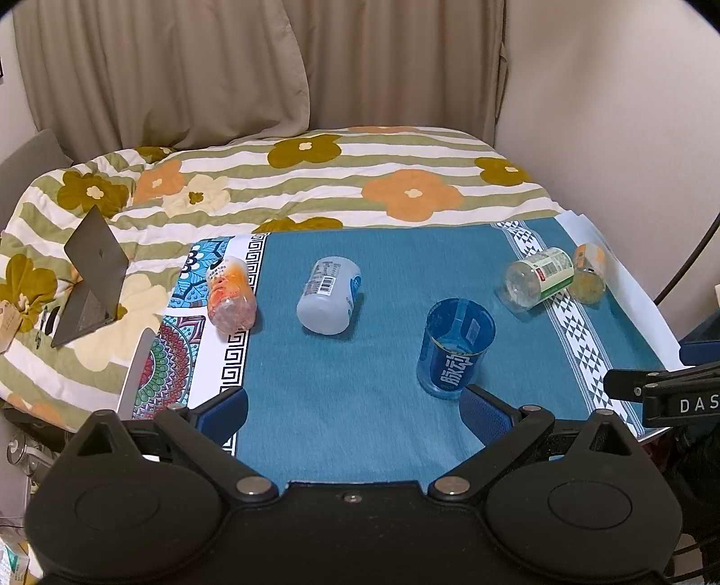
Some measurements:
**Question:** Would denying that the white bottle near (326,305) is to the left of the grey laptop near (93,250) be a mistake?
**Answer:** No.

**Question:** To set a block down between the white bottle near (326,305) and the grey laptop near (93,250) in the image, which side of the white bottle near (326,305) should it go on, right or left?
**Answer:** Left.

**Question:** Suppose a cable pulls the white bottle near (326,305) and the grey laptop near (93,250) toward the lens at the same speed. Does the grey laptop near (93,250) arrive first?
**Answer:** No.

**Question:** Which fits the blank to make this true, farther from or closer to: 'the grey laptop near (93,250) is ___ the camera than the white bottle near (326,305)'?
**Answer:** Farther from.

